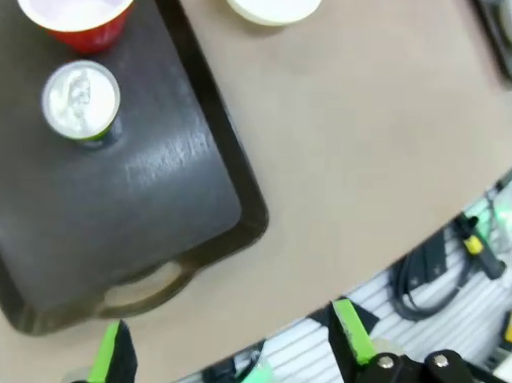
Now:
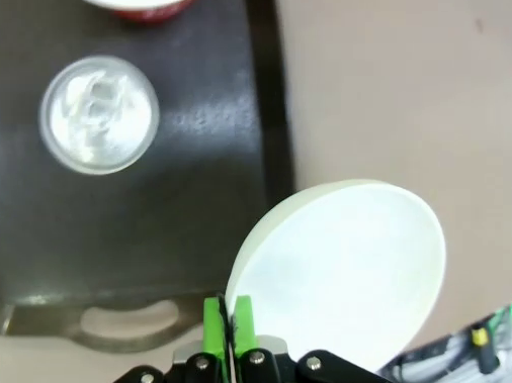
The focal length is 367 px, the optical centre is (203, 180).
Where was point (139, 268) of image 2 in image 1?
[139, 238]
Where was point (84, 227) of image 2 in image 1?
[87, 217]
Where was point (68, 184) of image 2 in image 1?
[66, 185]
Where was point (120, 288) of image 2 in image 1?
[129, 260]
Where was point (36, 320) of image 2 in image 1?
[67, 310]
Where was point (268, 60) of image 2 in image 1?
[191, 53]
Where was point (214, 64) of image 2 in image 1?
[151, 67]
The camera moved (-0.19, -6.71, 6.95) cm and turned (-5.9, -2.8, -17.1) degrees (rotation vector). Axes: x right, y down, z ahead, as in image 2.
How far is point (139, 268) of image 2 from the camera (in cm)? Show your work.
Match in image 1: (139, 238)
Lens distortion: small
With the camera's turn undone = (139, 238) rotated by (5.9, 2.8, 17.1) degrees = (149, 182)
Parallax in y = 182 - 268 = -86 px
Pixels from centre = 182 - 180 = 2 px
Depth = (focal length * move down - pixels from centre * move ahead) / parallax = (367 * (-6.71) - 2 * 6.95) / (-86) = (-2462.57 - 13.9) / (-86) = -2476.47 / (-86) = 28.8 cm
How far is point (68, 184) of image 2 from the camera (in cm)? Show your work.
Match in image 1: (66, 185)
Lens distortion: too large to triangulate
Depth by eye ≈ 26.1 cm
